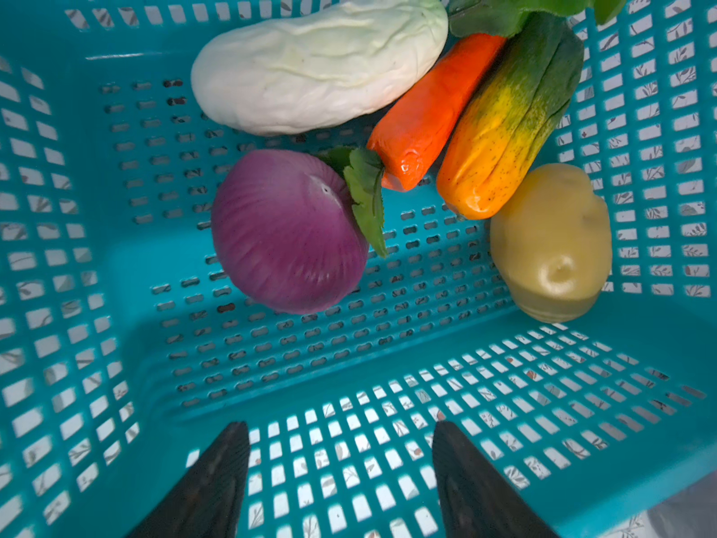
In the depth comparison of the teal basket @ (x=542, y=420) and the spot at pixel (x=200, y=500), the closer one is the spot at pixel (x=200, y=500).
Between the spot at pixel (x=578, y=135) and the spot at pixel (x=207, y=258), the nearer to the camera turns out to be the spot at pixel (x=207, y=258).
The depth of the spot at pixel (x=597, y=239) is 0.175 metres.
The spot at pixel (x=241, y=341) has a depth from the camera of 0.172 metres.
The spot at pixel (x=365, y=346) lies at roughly 0.196 metres from the camera.
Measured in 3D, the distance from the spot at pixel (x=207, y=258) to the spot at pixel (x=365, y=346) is 0.109 metres.
